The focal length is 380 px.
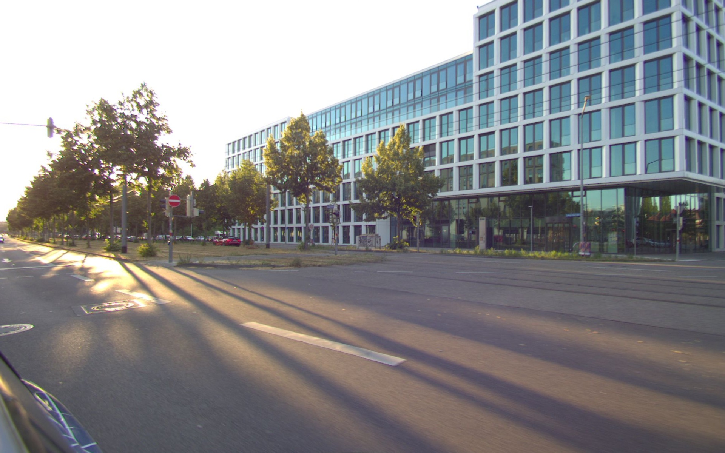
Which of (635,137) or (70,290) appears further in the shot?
(635,137)

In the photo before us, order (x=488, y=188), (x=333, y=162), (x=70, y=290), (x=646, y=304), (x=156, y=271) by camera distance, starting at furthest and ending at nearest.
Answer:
(x=488, y=188) → (x=333, y=162) → (x=156, y=271) → (x=70, y=290) → (x=646, y=304)

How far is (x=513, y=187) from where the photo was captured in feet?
135

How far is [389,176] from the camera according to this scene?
1392 inches

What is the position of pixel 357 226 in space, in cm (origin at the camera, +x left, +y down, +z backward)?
(-16, 17, -5878)

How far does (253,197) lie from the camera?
37.0 m

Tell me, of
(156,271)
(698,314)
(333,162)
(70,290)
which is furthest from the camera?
(333,162)

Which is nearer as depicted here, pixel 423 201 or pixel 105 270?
pixel 105 270

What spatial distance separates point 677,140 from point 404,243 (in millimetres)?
24198

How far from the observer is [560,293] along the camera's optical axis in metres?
8.33

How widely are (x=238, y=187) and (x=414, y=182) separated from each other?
16346mm

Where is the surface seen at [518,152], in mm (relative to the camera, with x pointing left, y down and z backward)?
(-17510, -7647, -40829)

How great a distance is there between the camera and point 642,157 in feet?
108

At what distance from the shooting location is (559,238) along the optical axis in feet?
129

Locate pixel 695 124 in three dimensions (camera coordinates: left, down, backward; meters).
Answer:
(-29.14, -8.45, -32.43)

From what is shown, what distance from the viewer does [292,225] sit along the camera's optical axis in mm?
71673

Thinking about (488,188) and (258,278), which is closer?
(258,278)

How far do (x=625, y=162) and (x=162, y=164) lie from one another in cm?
3748

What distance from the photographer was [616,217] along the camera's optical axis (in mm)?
36237

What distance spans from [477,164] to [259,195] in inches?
997

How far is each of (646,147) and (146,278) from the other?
39301mm

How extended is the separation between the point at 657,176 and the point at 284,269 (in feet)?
111

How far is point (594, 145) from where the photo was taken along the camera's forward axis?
35.5 metres
